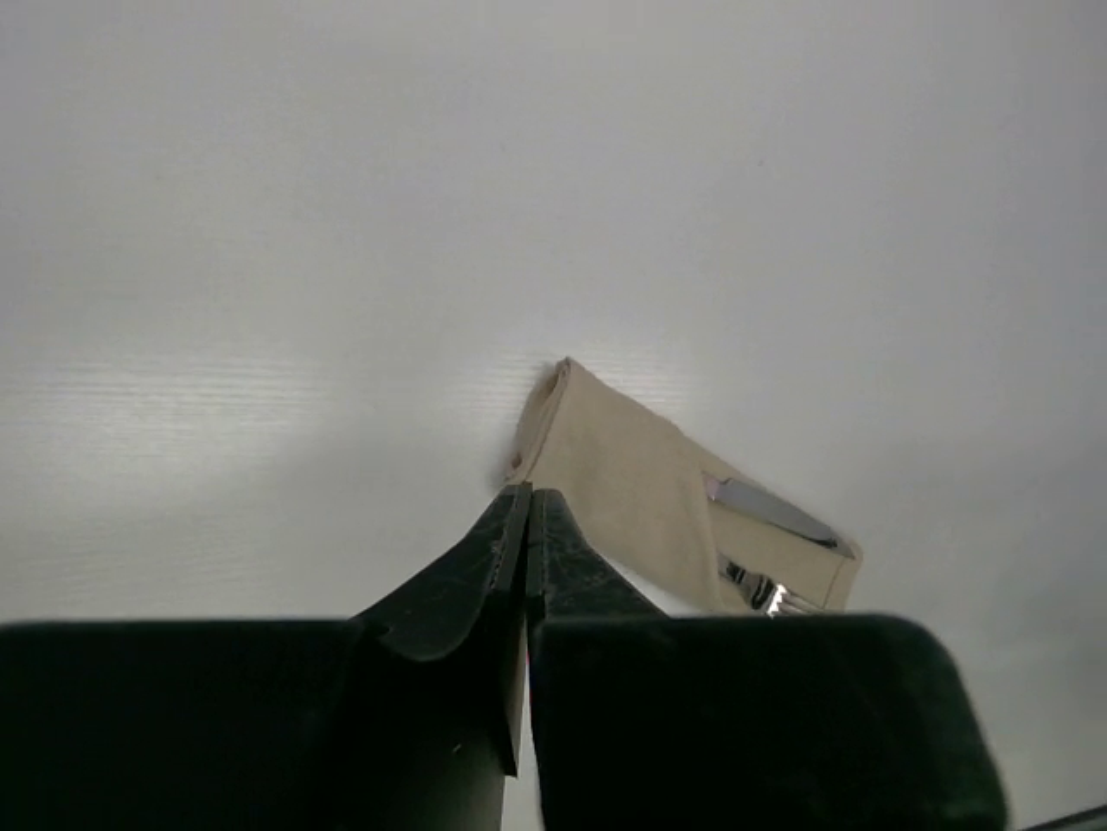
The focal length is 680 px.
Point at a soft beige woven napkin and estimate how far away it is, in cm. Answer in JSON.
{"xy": [628, 471], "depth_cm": 38.3}
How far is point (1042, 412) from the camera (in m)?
0.54
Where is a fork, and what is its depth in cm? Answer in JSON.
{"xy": [767, 596], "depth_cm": 42.5}
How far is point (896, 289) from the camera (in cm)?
48.9
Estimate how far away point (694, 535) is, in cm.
39.8
